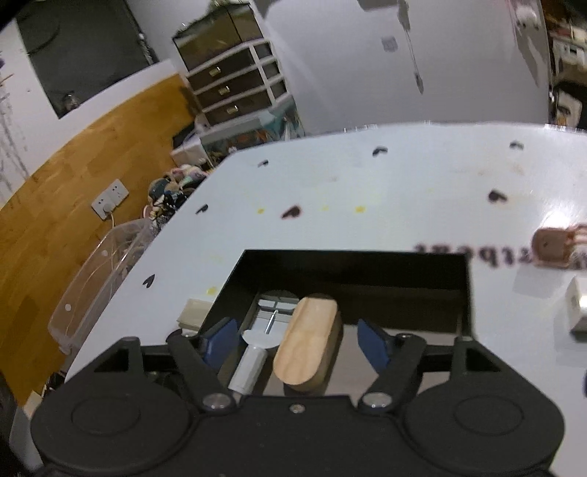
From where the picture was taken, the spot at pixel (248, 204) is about 46 centimeters away.
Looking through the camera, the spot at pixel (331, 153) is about 49 centimeters away.
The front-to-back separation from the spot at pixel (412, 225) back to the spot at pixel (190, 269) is 9 centimeters.
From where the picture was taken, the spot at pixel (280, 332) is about 24 centimeters away.
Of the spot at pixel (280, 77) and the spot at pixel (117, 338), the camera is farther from the spot at pixel (280, 77).
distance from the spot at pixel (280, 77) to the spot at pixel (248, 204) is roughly 82 centimeters
